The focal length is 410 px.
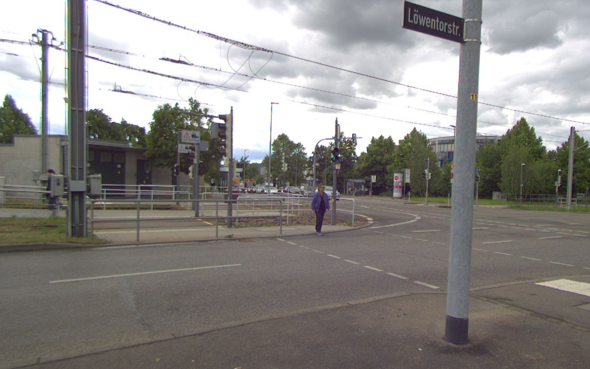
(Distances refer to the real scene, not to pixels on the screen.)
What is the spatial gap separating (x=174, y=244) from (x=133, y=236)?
1.44 meters

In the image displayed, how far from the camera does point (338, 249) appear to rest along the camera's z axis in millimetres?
9161

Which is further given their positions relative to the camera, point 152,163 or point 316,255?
point 152,163

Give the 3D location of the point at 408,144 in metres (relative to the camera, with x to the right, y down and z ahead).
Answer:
(20.31, -6.77, 71.59)

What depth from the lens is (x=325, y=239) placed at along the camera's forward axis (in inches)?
427

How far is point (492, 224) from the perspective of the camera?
54.5 ft

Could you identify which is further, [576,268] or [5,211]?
[5,211]

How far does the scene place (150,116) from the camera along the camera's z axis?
102 ft

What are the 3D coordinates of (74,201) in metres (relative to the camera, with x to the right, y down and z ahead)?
(-5.29, 0.40, 10.21)

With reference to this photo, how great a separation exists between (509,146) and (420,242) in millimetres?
49440

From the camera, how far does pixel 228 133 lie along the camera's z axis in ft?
45.6

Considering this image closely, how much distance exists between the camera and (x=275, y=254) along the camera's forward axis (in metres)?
8.40

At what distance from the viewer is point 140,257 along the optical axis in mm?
7890

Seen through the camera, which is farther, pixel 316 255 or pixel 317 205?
pixel 317 205

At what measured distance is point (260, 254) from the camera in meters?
8.37

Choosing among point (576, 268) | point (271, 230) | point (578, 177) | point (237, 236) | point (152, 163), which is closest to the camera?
point (576, 268)

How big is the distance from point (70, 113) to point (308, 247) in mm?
6476

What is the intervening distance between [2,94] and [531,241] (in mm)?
47888

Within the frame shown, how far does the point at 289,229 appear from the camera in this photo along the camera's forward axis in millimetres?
12663

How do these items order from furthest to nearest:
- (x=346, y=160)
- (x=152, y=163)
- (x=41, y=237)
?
(x=346, y=160), (x=152, y=163), (x=41, y=237)

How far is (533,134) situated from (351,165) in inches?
1224

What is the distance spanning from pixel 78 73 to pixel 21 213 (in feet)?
22.7

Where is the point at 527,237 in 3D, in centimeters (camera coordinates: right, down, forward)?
(716, 157, 1205)
